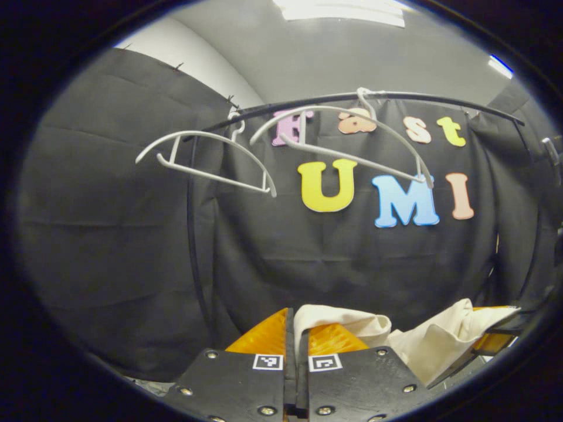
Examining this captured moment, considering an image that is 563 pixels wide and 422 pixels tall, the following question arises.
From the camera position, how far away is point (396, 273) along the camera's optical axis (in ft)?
2.091

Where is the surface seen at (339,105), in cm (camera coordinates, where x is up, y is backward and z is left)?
(84.5, -107.8, -39.0)

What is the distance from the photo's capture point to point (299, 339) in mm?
87

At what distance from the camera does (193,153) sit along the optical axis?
0.486 meters

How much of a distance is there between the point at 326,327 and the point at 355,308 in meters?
0.733

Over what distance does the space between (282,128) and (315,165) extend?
0.420m

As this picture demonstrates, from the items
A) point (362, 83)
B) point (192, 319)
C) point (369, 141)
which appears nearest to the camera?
point (192, 319)

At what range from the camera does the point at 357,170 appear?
0.856 metres

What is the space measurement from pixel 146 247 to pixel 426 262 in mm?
1188

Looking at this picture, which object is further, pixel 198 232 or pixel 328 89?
pixel 328 89

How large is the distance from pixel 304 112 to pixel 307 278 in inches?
28.47

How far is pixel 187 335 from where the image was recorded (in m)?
0.641

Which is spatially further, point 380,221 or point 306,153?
point 306,153

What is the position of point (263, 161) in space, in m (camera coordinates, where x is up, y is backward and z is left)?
(0.334, -1.074, 0.112)

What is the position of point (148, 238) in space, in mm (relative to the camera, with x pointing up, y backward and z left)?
(-127, -646, 570)

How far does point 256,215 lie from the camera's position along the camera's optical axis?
916mm

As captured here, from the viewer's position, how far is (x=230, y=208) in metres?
0.971

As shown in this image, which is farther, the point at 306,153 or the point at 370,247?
the point at 306,153

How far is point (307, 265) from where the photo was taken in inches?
30.34

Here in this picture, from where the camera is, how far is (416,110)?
2.698 feet

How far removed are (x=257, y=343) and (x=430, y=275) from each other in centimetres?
83.4

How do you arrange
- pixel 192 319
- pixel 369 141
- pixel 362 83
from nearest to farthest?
pixel 192 319, pixel 369 141, pixel 362 83

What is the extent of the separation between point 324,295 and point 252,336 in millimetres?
736
